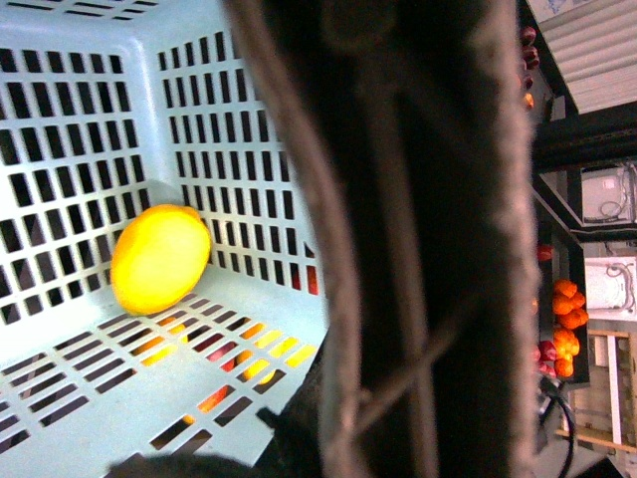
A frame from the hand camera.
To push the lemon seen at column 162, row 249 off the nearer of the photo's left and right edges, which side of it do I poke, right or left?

right

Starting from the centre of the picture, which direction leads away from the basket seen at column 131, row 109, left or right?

right

